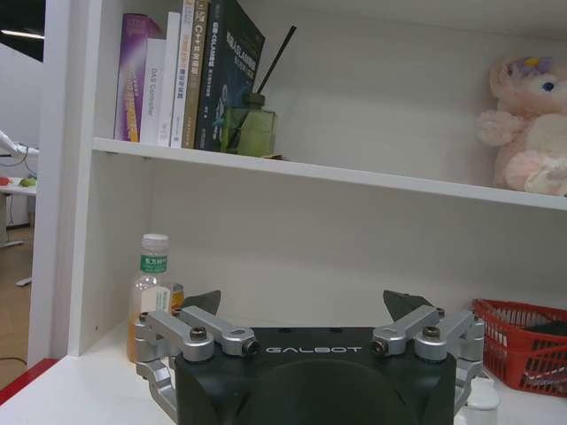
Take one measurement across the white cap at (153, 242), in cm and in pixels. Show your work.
Physical size ~ 3.9 cm
Opposite edges: (142, 242), (167, 242)
Apparent size = 167 - 142 = 25 px
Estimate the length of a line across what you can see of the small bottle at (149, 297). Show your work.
Physical size ~ 6.0 cm
Opposite edges: (130, 296), (169, 300)
Apparent size = sqrt((169 - 130)**2 + (300 - 296)**2) = 39 px
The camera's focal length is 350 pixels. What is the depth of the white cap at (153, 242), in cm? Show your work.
Depth = focal length * physical size / apparent size = 350 * 3.9 / 25 = 54.6 cm
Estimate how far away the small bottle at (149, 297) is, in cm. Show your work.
Depth = focal length * physical size / apparent size = 350 * 6.0 / 39 = 53.8 cm
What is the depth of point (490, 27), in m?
0.69
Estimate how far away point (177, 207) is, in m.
0.77
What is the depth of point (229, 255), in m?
0.78
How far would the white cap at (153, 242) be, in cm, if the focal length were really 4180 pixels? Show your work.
Depth = focal length * physical size / apparent size = 4180 * 3.9 / 25 = 652.1 cm
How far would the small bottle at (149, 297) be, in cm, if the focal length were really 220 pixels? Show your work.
Depth = focal length * physical size / apparent size = 220 * 6.0 / 39 = 33.8 cm
